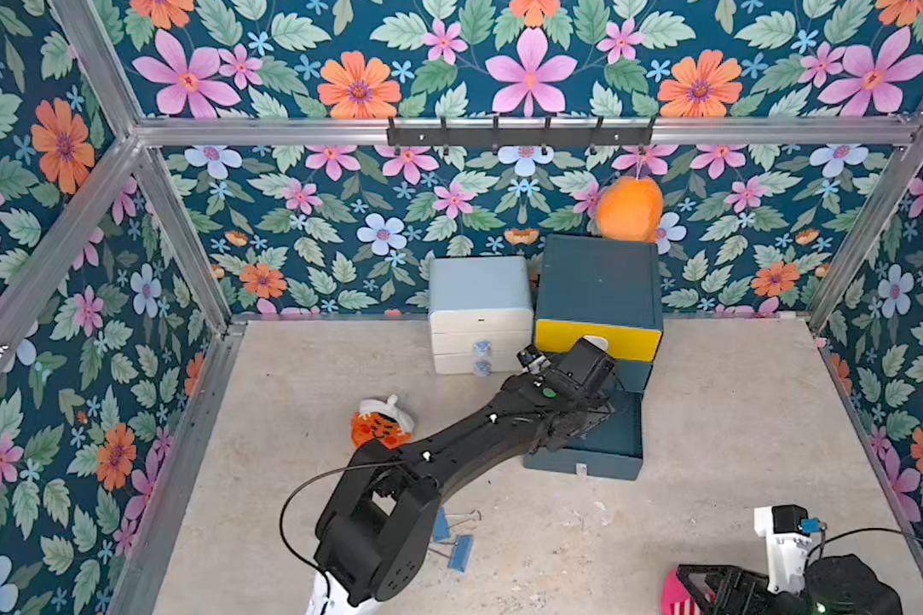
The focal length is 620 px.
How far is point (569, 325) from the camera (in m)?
0.943
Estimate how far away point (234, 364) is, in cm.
115.9
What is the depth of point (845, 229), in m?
1.111
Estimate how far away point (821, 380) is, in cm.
114.1
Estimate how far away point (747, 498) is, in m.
0.988
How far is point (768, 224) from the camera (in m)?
1.109
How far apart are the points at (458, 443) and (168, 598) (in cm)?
56.5
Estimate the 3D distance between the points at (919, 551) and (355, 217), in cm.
106.9
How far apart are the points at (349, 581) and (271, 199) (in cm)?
71.7
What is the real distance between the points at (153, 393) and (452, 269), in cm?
55.1
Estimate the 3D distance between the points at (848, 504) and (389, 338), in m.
0.838
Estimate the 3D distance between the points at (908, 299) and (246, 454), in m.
1.112
